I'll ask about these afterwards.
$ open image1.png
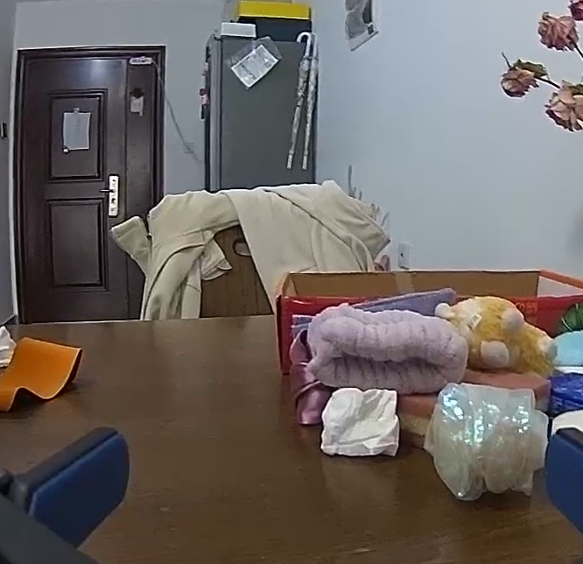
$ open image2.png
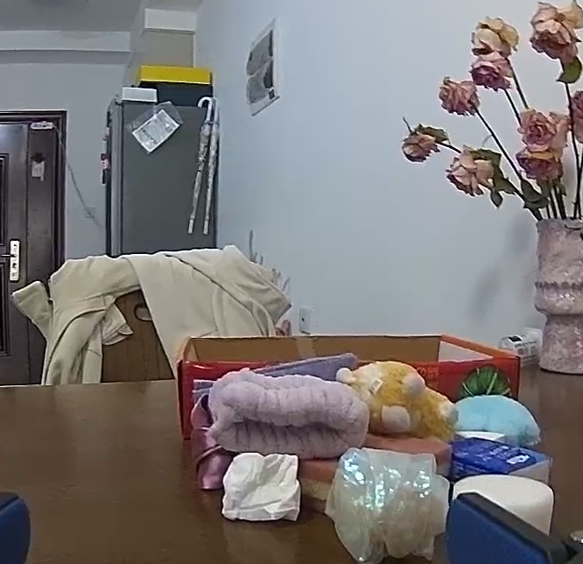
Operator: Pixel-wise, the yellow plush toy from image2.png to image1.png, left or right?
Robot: right
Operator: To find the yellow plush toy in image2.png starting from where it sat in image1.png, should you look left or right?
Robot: left
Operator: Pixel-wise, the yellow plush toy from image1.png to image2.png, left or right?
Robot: left
